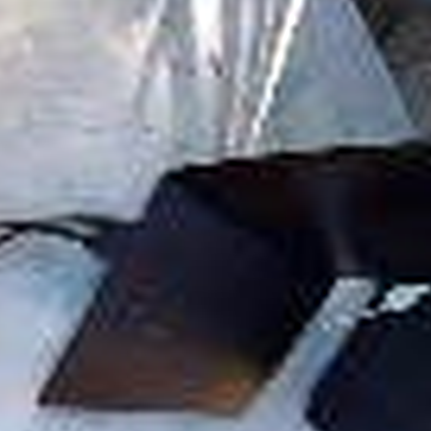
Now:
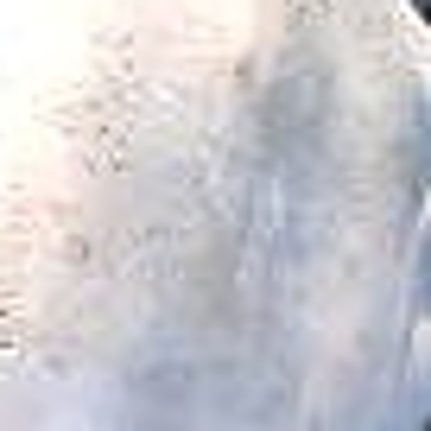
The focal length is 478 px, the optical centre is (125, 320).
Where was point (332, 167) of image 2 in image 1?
out of view
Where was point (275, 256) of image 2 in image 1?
out of view
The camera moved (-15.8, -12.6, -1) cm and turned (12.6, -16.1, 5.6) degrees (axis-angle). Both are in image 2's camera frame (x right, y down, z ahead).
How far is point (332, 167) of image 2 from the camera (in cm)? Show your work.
Same point in image 1: out of view, so can't triangulate
Estimated depth ≈ 27.9 cm
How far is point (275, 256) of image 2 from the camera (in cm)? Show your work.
Same point in image 1: out of view, so can't triangulate
Estimated depth ≈ 28.0 cm
